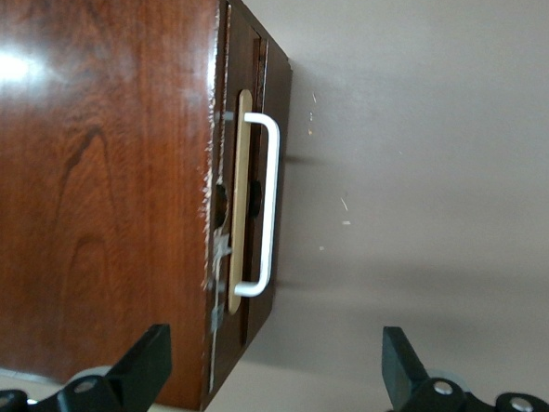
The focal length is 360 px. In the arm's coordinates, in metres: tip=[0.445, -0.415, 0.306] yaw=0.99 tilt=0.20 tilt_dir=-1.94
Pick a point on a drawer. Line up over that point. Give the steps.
Drawer: at (249, 203)
Where the gripper would land: (339, 214)
Gap right in the picture: about -0.073 m
Gap up in the picture: about 0.035 m
Picture right, in the arm's axes = (cos(yaw), sin(yaw)) = (cos(0.99), sin(0.99)) = (0.549, 0.836)
Picture up, in the arm's axes = (-sin(yaw), cos(yaw)) = (-0.836, 0.549)
Move = gap right * picture right + gap up * picture up = -0.073 * (0.549, 0.836) + 0.035 * (-0.836, 0.549) = (-0.069, -0.042) m
New position = tip + move = (0.445, -0.415) + (-0.069, -0.042) = (0.376, -0.457) m
Distance to move = sqrt((-0.069)^2 + (-0.042)^2) = 0.081 m
Lined up before the move (within 0.02 m)? 0.081 >= 0.02, so no
